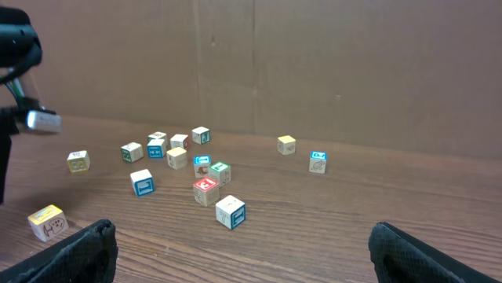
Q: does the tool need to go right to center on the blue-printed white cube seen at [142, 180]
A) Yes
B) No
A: B) No
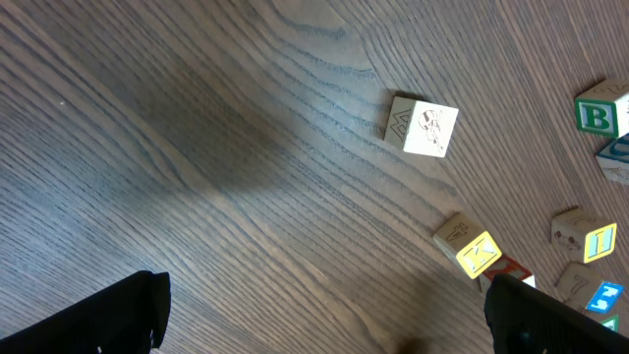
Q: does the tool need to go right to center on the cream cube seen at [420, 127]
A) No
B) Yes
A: B) Yes
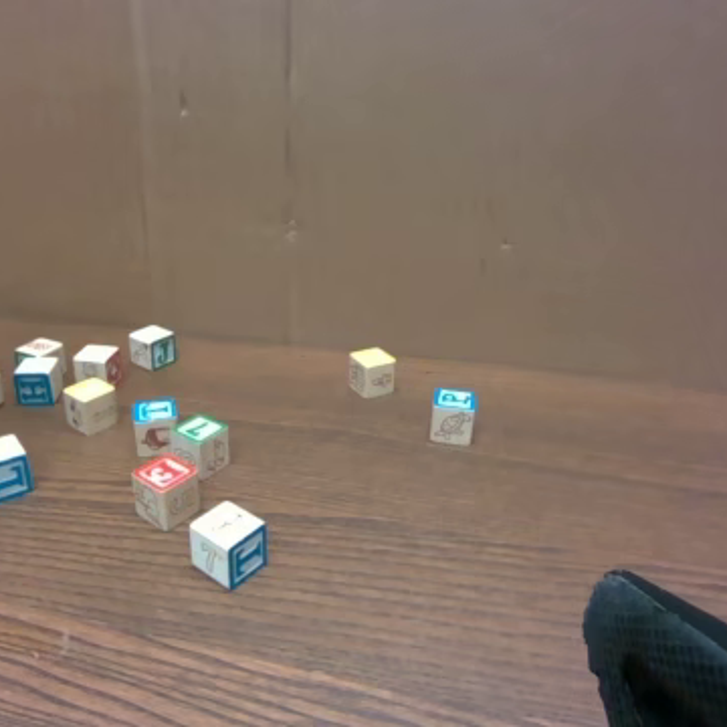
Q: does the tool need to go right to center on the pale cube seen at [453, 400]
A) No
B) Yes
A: B) Yes
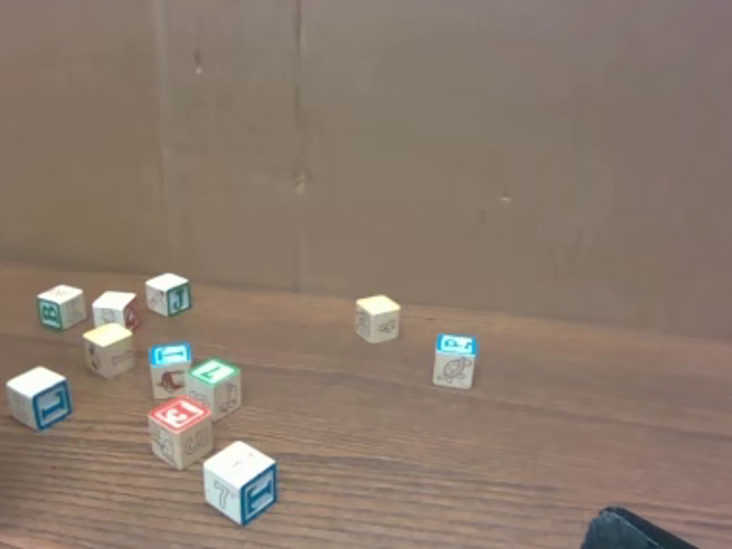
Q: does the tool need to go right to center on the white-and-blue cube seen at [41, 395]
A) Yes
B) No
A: B) No
